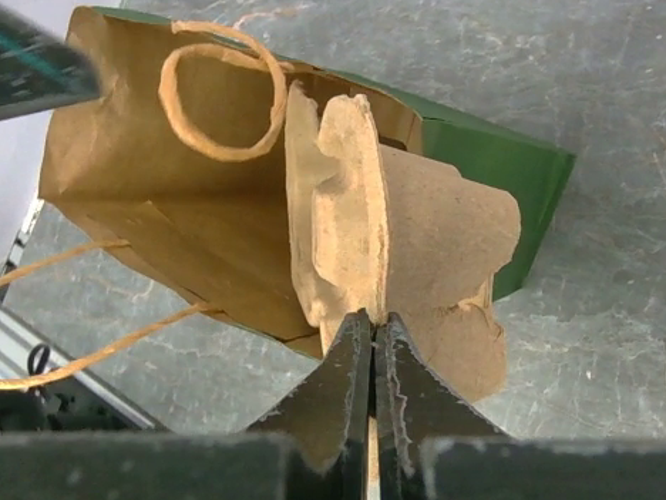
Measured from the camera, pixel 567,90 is 18.9 inches away.
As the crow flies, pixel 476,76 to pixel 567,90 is 3.1 inches.
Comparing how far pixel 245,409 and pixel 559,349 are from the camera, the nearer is pixel 559,349.
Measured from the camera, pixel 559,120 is 18.9 inches away.
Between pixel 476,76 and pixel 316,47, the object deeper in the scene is pixel 316,47.
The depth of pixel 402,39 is 22.1 inches.
